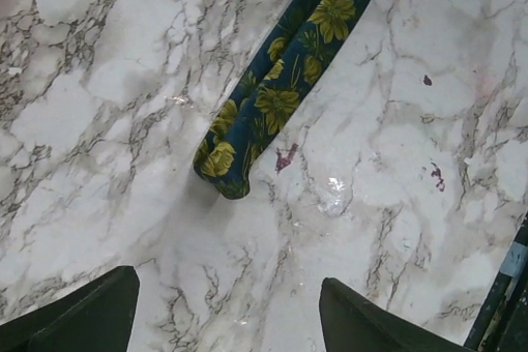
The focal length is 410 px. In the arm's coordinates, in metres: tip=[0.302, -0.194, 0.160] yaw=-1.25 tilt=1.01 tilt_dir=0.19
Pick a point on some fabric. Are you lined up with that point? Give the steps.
Fabric: at (322, 15)
Where the gripper would land, going straight down: (188, 288)
Gap right in the image: about 0.096 m
Gap up in the image: about 0.204 m
Image right, in the arm's axes = (cos(yaw), sin(yaw)) = (cos(-1.25), sin(-1.25)) = (0.315, -0.949)
Image up, in the arm's axes = (-sin(yaw), cos(yaw)) = (0.949, 0.315)
Move = gap right * image right + gap up * image up = 0.096 * (0.315, -0.949) + 0.204 * (0.949, 0.315) = (0.224, -0.027) m
Target = tip + move = (0.302, -0.194) + (0.224, -0.027) = (0.526, -0.221) m
Distance to move = sqrt(0.224^2 + (-0.027)^2) = 0.226 m
Lined up (within 0.02 m)? 0.226 >= 0.02, so no
